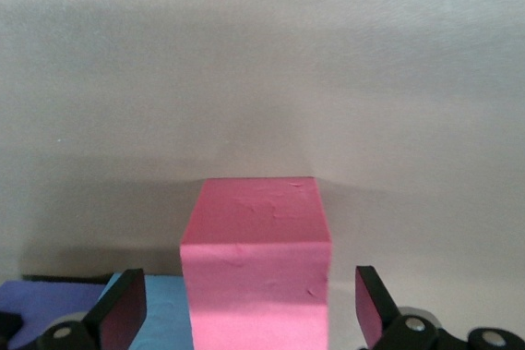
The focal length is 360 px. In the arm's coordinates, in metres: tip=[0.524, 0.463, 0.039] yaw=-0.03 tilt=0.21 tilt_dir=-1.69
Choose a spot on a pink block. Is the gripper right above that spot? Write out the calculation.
Pink block: pixel (255, 276)
Spot straight below the gripper: (250, 273)
Gap right in the picture ≈ 0.004 m
Gap up in the picture ≈ 0.016 m
Picture right, in the arm's axes = (cos(yaw), sin(yaw)) = (cos(-0.03), sin(-0.03)) = (1.000, -0.030)
Picture up, in the arm's axes = (-sin(yaw), cos(yaw)) = (0.030, 1.000)
Move = gap right · picture right + gap up · picture up = 0.004 · (1.000, -0.030) + 0.016 · (0.030, 1.000) = (0.004, 0.016) m
Goal = tip + move = (0.524, 0.463) + (0.004, 0.016) = (0.528, 0.479) m
Distance to move = √(0.004² + 0.016²) = 0.016 m
Lined up (within 0.02 m)? 0.016 < 0.02, so yes
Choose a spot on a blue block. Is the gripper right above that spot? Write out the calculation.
Blue block: pixel (157, 319)
Spot straight below the gripper: (250, 273)
Gap right in the picture ≈ -0.050 m
Gap up in the picture ≈ -0.035 m
Picture right, in the arm's axes = (cos(yaw), sin(yaw)) = (cos(-0.03), sin(-0.03)) = (1.000, -0.030)
Picture up, in the arm's axes = (-sin(yaw), cos(yaw)) = (0.030, 1.000)
Move = gap right · picture right + gap up · picture up = -0.050 · (1.000, -0.030) + (-0.035) · (0.030, 1.000) = (-0.051, -0.034) m
Goal = tip + move = (0.524, 0.463) + (-0.051, -0.034) = (0.473, 0.429) m
Distance to move = √((-0.051)² + (-0.034)²) = 0.061 m
Lined up (within 0.02 m)? 0.061 ≥ 0.02, so no
